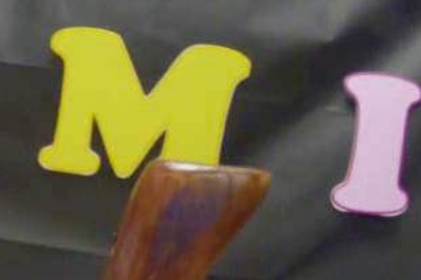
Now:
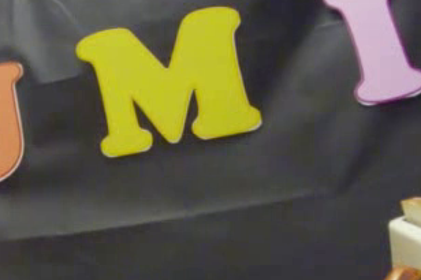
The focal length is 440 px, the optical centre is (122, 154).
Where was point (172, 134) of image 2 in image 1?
[123, 168]
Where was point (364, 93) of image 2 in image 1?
[341, 197]
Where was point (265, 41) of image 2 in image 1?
[264, 105]
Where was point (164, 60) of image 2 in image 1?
[146, 86]
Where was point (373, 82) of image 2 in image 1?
[355, 188]
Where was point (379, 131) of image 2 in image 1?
[337, 236]
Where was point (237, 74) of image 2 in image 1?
[219, 130]
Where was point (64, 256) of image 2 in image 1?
out of view
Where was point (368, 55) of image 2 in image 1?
[363, 158]
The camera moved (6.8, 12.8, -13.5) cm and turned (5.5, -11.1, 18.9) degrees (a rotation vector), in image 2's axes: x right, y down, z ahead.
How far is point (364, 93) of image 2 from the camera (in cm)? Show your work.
Match in image 1: (341, 197)
Lens distortion: too large to triangulate
Depth by eye ≈ 78.1 cm
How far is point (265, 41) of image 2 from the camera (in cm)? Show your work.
Match in image 1: (264, 105)
Lens distortion: too large to triangulate
Depth by eye ≈ 85.0 cm
